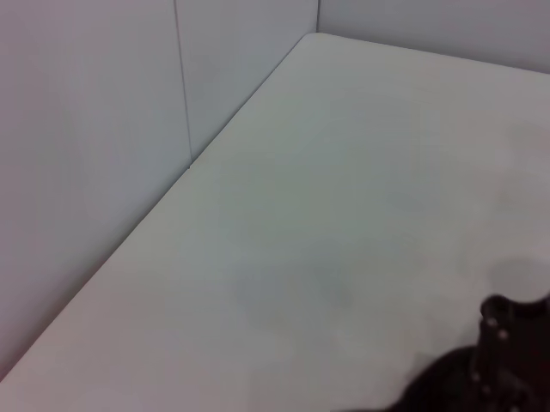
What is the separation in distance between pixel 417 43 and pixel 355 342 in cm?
54.8

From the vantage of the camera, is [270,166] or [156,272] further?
[270,166]

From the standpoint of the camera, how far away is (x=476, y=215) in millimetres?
523

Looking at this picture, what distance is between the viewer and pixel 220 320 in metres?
0.426

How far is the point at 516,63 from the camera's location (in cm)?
76.3

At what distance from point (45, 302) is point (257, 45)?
395mm

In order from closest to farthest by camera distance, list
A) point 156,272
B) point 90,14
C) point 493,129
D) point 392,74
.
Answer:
point 90,14, point 156,272, point 493,129, point 392,74

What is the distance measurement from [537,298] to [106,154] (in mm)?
382

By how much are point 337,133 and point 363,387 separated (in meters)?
0.327

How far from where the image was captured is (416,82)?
0.716m

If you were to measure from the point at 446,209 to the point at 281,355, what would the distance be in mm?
238

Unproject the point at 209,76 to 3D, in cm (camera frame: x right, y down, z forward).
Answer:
(-6.4, -14.1, 56.0)

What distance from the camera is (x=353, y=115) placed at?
655 mm

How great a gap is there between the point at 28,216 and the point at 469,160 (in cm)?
45.3

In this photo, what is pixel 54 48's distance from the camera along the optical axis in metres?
0.350

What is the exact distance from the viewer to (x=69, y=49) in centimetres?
36.2

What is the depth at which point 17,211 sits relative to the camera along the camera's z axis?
36.6cm

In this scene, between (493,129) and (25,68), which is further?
(493,129)

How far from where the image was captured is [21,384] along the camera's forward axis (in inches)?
15.08

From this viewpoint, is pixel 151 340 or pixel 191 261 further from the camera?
pixel 191 261

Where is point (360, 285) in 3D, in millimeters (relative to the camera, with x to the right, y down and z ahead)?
(79, 67, 455)

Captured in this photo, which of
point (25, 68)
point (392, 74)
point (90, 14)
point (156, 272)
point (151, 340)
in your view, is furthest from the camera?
point (392, 74)

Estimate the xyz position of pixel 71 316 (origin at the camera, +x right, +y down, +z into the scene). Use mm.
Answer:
(-158, 87, 423)
